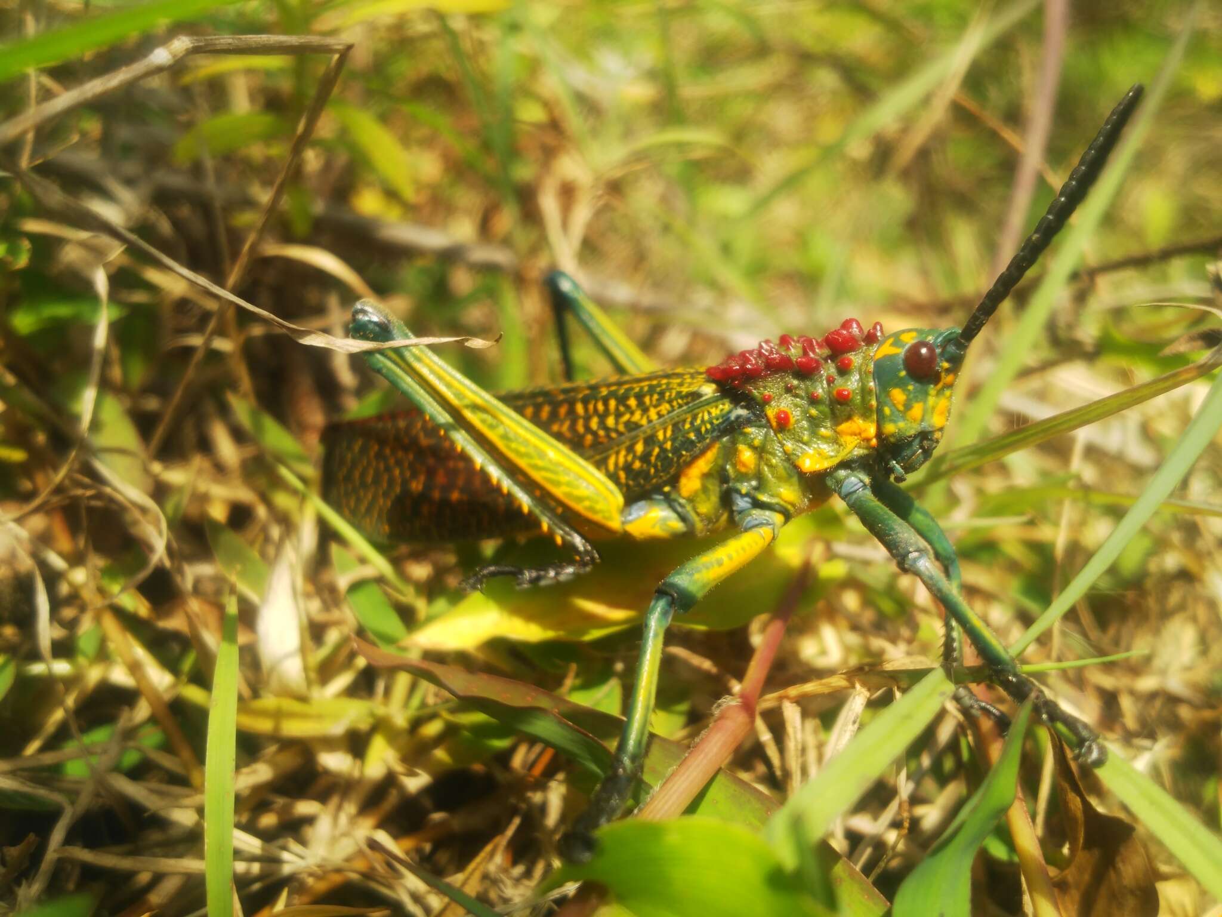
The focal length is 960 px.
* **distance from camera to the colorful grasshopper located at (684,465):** 4 in
